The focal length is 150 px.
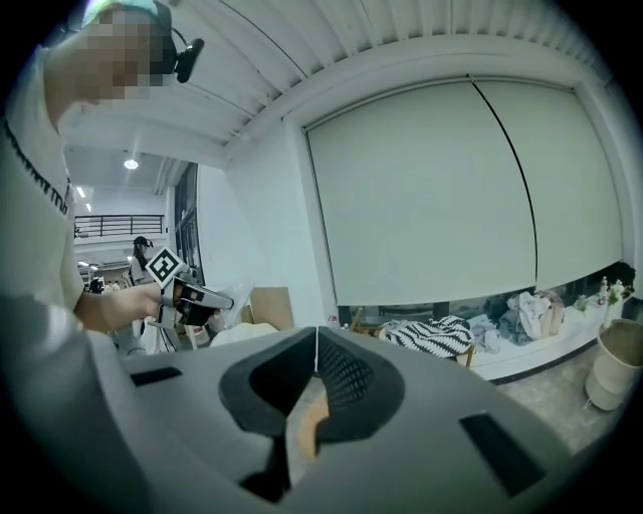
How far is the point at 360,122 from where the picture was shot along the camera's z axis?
1.096 meters

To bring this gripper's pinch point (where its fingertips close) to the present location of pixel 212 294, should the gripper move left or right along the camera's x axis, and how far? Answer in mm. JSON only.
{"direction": "left", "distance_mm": 210}

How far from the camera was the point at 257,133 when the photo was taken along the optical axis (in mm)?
1398

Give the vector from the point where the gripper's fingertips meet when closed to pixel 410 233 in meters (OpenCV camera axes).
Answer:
(0.685, -0.213, 0.920)

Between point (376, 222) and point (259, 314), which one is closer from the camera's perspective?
point (376, 222)

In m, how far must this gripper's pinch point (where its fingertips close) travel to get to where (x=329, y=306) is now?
1.240

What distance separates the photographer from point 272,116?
1227 mm

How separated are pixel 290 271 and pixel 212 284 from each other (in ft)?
5.989

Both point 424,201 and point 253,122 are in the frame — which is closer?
point 424,201

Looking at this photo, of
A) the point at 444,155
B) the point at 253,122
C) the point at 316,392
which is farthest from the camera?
the point at 253,122

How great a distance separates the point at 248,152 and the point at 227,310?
1.967m

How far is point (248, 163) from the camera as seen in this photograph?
61.06 inches

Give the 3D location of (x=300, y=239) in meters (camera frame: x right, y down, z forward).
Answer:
(-0.152, -0.130, 1.264)

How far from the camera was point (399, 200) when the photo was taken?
1040 mm

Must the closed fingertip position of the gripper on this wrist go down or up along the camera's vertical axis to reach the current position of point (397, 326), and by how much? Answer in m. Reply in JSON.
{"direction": "down", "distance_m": 0.395}

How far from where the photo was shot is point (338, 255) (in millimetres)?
1334

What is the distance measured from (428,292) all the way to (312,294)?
0.916 meters

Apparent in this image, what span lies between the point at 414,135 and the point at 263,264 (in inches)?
71.26

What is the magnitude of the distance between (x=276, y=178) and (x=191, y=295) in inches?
54.49

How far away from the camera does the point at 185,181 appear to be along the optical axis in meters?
3.322

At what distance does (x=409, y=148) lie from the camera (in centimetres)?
94.2

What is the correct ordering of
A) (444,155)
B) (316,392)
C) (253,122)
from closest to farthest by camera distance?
(444,155) → (316,392) → (253,122)

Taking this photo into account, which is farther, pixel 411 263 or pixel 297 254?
pixel 297 254

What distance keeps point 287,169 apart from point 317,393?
2185 millimetres

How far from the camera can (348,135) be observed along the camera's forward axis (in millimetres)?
1166

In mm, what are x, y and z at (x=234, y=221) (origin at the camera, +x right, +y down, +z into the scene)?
(-1059, -422, 1746)

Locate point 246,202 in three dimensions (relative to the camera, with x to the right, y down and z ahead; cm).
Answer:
(-82.9, -60.4, 159.8)
